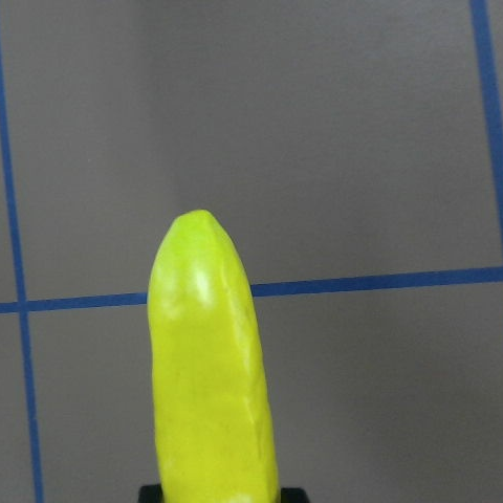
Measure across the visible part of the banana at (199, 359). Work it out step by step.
Actual size ≈ 3.3 cm
Opposite edges: (152, 365), (261, 353)
Size in pixels = sqrt((261 - 152)^2 + (365 - 353)^2) = 110 px
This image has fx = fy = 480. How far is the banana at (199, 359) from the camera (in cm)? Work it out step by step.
Depth = focal length * actual size / size in pixels = 480 * 3.3 / 110 = 14.4 cm
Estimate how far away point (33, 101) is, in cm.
45.0
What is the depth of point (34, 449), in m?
0.449
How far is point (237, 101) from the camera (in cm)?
38.3
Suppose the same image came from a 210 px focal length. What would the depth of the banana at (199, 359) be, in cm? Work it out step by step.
Depth = focal length * actual size / size in pixels = 210 * 3.3 / 110 = 6.3 cm
